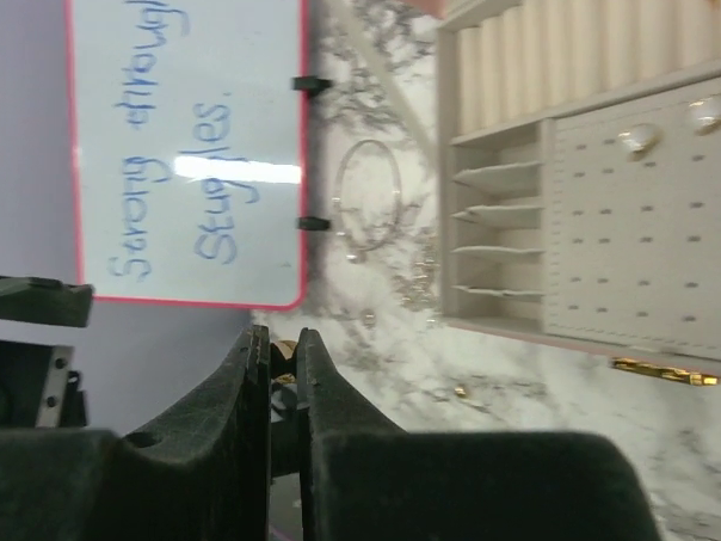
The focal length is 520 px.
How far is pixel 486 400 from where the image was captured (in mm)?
391

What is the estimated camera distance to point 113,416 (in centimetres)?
78.3

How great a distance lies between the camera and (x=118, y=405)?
2.570ft

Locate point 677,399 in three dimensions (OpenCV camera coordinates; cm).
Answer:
(15.9, 6.5, 27.9)

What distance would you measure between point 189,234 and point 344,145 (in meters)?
0.212

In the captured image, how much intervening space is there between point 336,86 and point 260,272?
221 mm

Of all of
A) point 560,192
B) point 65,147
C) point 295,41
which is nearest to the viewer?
point 560,192

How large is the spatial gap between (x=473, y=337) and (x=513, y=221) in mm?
138

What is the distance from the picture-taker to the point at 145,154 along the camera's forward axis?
0.591 metres

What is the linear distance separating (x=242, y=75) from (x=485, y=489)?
0.598m

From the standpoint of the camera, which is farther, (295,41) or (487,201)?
(295,41)

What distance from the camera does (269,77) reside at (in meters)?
0.562

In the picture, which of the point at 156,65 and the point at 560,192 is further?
the point at 156,65

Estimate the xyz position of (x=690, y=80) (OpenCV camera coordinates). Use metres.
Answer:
(0.116, -0.067, 0.196)

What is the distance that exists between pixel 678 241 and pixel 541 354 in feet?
0.532

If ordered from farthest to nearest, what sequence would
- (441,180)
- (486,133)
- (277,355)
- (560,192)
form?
1. (441,180)
2. (486,133)
3. (560,192)
4. (277,355)

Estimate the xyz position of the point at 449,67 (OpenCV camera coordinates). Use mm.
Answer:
(48, -111, 291)

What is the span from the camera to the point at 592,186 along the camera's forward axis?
0.741 feet

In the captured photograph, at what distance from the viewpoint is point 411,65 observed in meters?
0.443

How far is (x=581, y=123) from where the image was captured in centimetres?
23.2

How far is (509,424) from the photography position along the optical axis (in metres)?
0.373

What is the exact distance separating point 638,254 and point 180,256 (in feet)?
1.656

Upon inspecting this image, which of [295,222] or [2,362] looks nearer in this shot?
[2,362]
